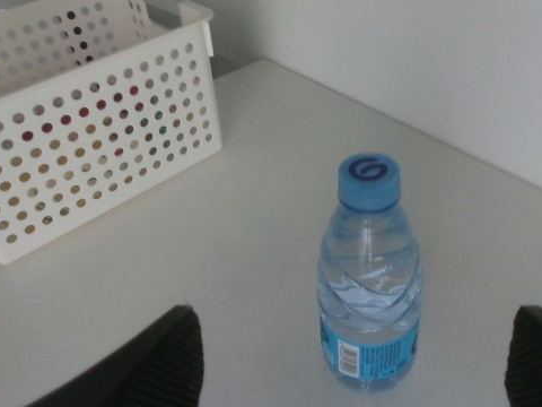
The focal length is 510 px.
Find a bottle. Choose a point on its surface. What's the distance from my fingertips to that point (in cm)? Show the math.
Where the fingertips would meet: at (355, 343), depth: about 11.9 cm
Bottle: at (369, 261), depth: about 26.7 cm
Forward = object depth - fingertip depth = 26.7 - 11.9 = 14.8 cm
Right of the fingertips: about 1.7 cm
Down from the fingertips: about -0.3 cm
Straight-line distance = sqrt(forward^2 + right^2 + down^2) = sqrt(14.8^2 + 1.7^2 + (-0.3)^2) = 14.9 cm
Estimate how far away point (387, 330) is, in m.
0.291
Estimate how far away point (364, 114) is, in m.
0.610
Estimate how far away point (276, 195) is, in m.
0.502
